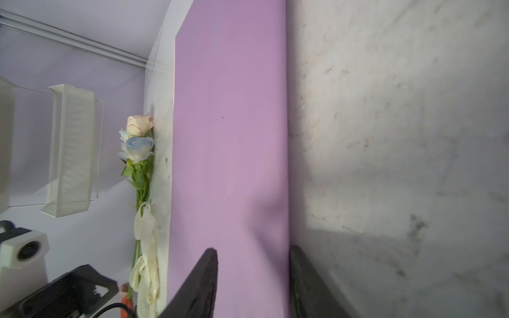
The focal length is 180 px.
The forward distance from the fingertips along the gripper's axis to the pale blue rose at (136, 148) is 12.3 in.
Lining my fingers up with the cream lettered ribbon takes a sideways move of 7.6 in to the left.
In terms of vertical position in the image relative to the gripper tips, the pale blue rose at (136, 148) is further up.
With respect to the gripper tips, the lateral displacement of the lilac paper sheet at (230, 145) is 0.5 in to the left.
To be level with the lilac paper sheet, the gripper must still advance 2.5 in.
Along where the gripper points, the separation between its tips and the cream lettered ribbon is 5.3 in.
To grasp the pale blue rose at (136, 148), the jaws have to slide left.
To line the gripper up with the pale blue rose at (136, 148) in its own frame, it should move 10.1 in to the left and 3.4 in down.
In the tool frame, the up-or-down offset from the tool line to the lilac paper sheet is 1.2 in up.
